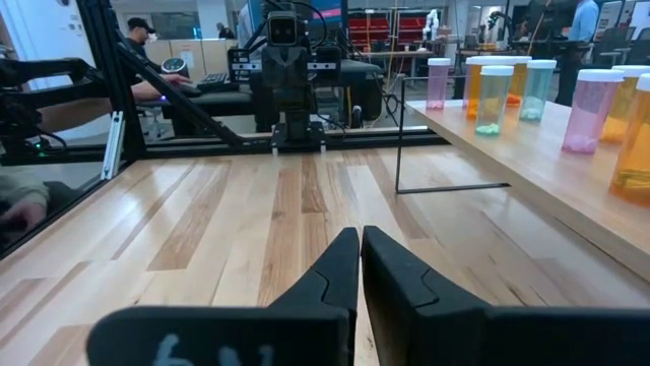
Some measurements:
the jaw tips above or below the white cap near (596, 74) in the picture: Below.
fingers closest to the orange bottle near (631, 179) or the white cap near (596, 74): The orange bottle.
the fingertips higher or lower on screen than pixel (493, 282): Higher.
